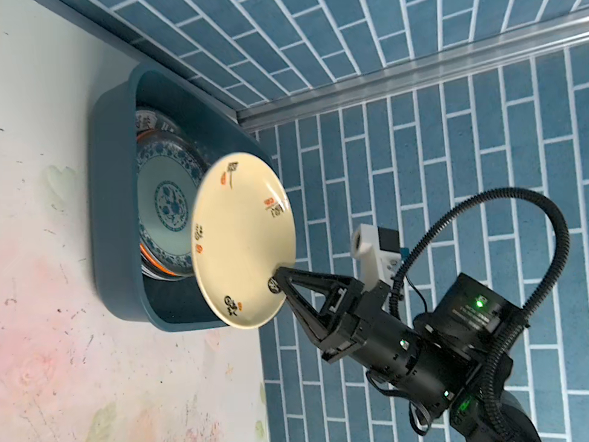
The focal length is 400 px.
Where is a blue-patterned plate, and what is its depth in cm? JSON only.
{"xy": [170, 166], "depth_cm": 45.8}
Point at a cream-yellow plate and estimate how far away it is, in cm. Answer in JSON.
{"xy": [243, 216], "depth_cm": 39.0}
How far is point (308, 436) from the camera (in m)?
0.77
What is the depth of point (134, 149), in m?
0.36
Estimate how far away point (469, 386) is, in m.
0.36
